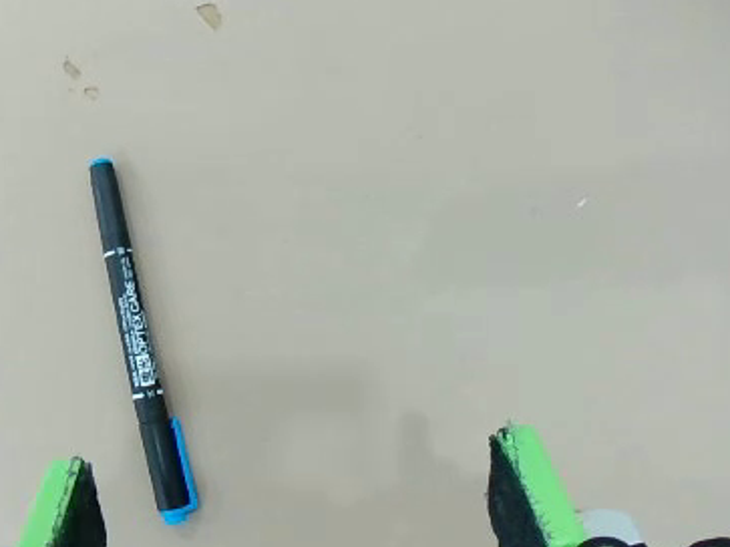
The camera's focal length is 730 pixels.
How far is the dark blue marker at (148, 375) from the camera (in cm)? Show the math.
True size: about 13.2 cm
Edge pixels: (98, 159), (182, 521)
Apparent size = sqrt((182 - 98)^2 + (521 - 159)^2) = 372 px
Distance = focal length * true size / apparent size = 730 * 13.2 / 372 = 25.9 cm
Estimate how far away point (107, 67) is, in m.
0.271
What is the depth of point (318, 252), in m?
0.251
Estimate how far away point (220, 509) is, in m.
0.247
